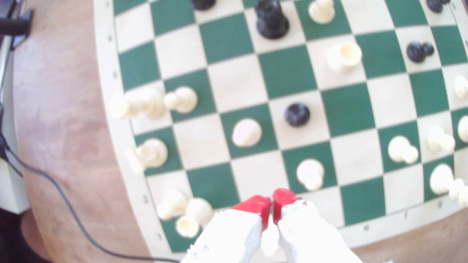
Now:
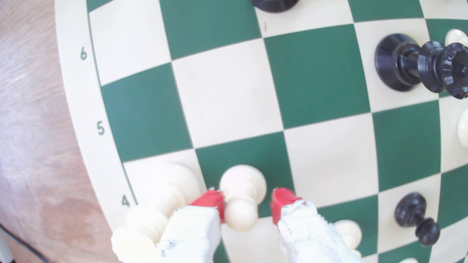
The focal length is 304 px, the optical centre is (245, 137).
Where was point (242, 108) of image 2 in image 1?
[184, 59]
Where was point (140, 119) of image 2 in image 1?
[135, 68]
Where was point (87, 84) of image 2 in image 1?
[110, 53]
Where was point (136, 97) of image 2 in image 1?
[134, 57]
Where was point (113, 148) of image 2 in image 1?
[120, 85]
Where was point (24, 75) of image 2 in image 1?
[70, 51]
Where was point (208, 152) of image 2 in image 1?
[167, 82]
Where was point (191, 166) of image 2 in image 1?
[158, 90]
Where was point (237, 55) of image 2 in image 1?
[182, 34]
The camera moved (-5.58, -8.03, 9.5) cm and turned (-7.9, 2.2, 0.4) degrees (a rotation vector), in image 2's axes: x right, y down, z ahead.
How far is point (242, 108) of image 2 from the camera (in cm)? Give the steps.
Same point in image 1: (184, 59)
Lens distortion: too large to triangulate
Depth by eye ≈ 11.8 cm
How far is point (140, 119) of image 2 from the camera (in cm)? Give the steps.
Same point in image 1: (135, 68)
Lens distortion: too large to triangulate
Depth by eye ≈ 12.2 cm
